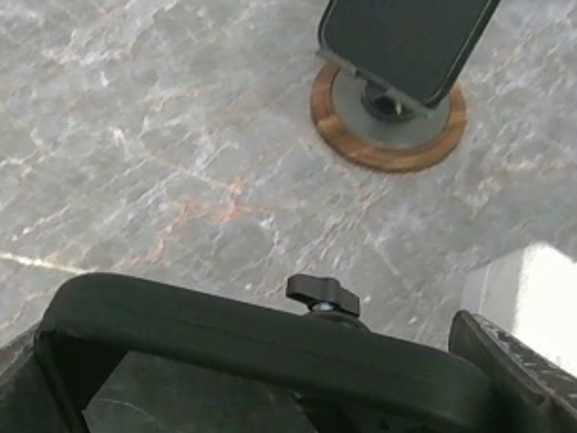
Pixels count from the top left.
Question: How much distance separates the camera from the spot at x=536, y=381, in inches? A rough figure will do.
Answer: Around 4 in.

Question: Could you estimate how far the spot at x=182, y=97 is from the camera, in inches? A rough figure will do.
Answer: Around 17 in.

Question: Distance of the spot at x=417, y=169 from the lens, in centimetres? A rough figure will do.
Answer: Around 43 cm.

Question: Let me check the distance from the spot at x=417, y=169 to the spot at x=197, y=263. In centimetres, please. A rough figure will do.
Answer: Around 14 cm.

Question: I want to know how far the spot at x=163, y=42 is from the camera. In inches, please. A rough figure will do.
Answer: Around 18 in.

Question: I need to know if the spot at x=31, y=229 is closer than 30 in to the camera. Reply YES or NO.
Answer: YES.

